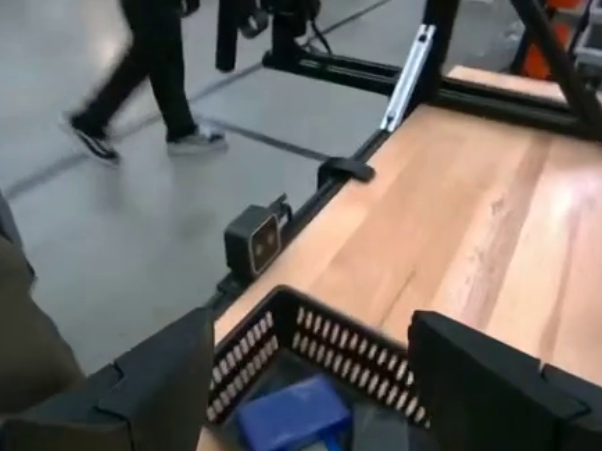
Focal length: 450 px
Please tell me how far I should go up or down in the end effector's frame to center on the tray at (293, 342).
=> Shift 12.3 centimeters down.
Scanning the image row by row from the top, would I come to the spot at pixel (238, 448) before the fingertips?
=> No.
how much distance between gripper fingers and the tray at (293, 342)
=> My estimate: 22.4 centimeters.
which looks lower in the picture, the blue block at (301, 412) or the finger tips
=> In the picture, the blue block at (301, 412) appears lower than the finger tips.
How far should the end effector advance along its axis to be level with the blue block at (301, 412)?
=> Approx. 12.0 centimeters.
